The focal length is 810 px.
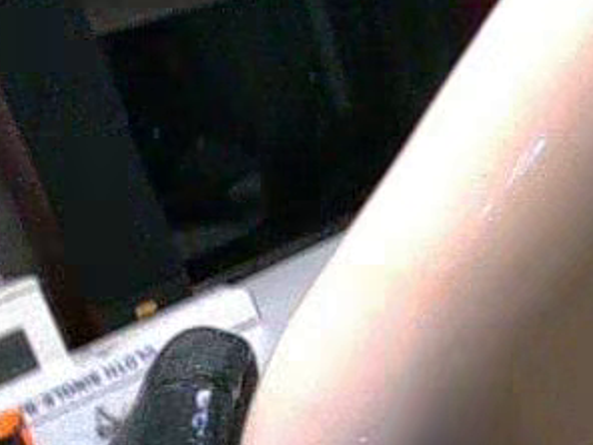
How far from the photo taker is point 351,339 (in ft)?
0.198

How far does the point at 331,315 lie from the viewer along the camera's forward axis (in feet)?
0.205

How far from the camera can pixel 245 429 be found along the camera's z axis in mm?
67

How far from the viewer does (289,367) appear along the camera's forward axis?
0.064m

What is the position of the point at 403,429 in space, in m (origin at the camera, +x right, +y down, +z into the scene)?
(0.008, 0.015, 0.057)

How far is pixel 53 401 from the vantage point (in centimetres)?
105.9

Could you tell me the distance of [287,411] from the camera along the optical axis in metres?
0.063

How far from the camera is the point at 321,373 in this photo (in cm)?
6.1

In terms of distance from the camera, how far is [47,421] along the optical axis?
1021 mm

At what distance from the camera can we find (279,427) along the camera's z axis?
2.47 inches
